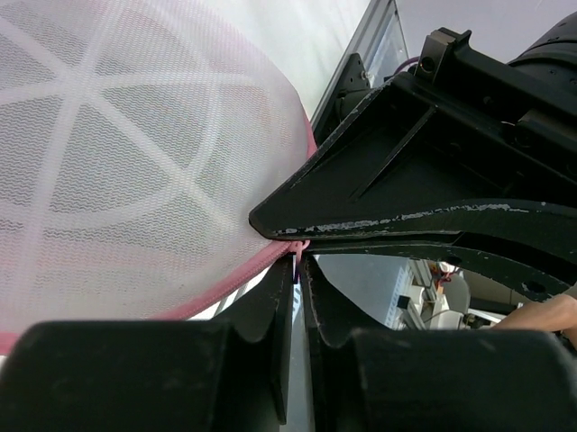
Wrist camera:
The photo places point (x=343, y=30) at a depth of 50 centimeters.
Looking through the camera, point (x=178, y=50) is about 17 centimeters away.
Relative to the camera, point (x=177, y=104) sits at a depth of 17 centimeters.
